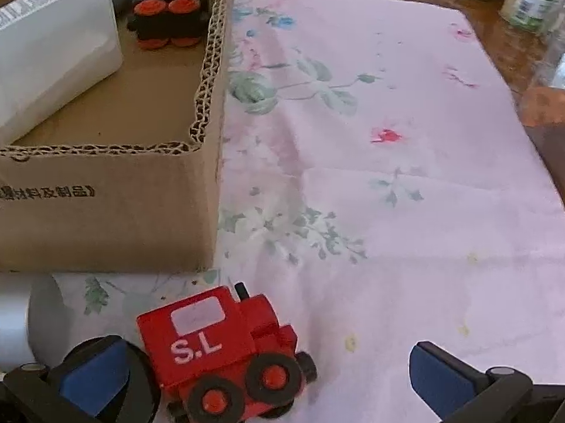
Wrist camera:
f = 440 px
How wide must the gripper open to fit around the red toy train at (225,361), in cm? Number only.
4.9
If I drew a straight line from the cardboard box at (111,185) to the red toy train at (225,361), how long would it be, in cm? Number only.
6.7
